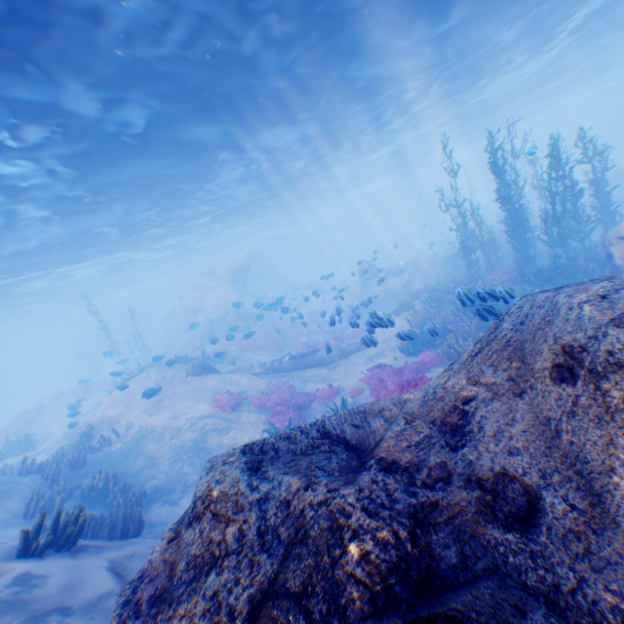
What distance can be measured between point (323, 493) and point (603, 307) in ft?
9.62

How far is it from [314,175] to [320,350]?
19408 mm

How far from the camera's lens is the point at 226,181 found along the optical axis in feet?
71.8

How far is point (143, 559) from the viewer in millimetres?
5602

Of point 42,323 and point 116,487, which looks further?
point 42,323

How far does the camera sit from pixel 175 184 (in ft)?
62.1

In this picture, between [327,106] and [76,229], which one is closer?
[327,106]

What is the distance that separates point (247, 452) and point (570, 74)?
44445mm

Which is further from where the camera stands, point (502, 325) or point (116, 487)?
point (116, 487)

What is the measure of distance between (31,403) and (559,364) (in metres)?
80.7

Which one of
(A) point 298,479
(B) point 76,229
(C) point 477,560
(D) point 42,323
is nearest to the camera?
(C) point 477,560

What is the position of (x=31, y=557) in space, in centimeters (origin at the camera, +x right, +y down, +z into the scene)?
(-451, 395, 502)

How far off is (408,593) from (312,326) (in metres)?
21.7

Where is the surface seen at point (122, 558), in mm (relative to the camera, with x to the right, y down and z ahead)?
(-3319, 4309, 5461)

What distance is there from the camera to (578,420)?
251 cm

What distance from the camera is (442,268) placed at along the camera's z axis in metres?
28.3

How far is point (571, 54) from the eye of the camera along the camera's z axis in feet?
79.2

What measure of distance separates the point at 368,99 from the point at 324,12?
8596 mm

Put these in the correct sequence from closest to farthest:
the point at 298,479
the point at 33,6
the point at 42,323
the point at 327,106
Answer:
1. the point at 298,479
2. the point at 33,6
3. the point at 327,106
4. the point at 42,323

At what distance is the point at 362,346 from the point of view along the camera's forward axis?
57.1ft

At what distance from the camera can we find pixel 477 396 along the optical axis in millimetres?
3260

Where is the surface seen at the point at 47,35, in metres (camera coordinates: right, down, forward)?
(-6.27, -6.55, 7.39)

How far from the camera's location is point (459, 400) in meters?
3.37
